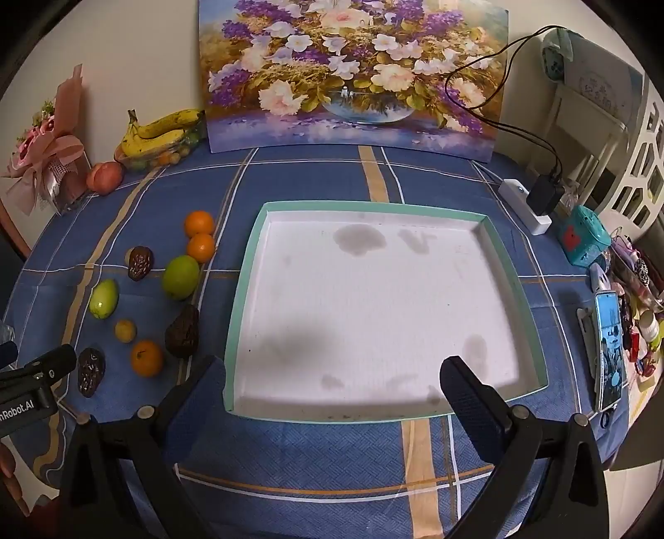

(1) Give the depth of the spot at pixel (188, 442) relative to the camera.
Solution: About 6.3 centimeters.
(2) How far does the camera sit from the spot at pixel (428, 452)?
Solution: 16.8 centimeters.
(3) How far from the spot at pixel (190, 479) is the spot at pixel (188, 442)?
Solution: About 15.6 centimeters, straight-line.
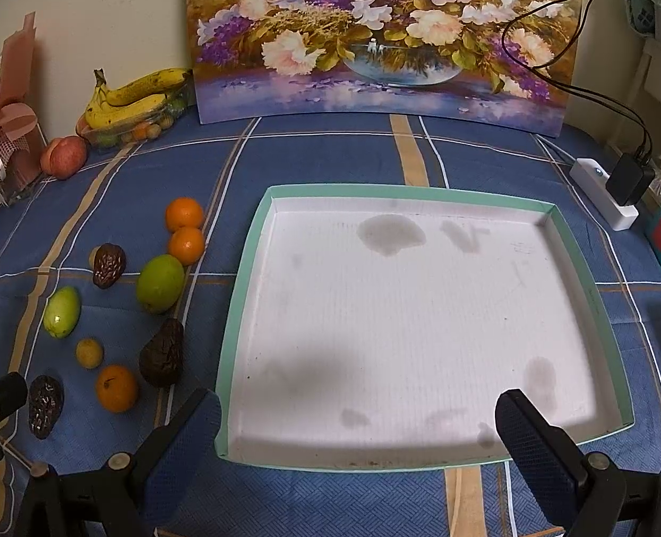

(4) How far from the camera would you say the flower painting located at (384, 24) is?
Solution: Its depth is about 35.2 centimeters.
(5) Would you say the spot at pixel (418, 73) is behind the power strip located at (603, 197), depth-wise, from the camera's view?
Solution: yes
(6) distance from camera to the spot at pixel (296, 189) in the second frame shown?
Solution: Approximately 29.3 centimeters.
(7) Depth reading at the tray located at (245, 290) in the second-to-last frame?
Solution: The camera is 22.8 centimeters from the tray located at (245, 290) in the second-to-last frame.
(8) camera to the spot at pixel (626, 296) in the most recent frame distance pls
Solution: 23.6 centimeters, roughly.
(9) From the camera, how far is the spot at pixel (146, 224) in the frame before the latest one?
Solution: Maybe 30.9 centimeters.
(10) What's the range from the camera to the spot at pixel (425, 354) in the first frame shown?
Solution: Looks like 21.7 centimeters.
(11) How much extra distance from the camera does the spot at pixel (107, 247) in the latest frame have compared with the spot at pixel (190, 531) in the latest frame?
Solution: My estimate is 12.3 centimeters.
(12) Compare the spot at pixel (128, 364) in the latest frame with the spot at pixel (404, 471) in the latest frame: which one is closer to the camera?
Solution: The spot at pixel (404, 471) in the latest frame is nearer the lens.
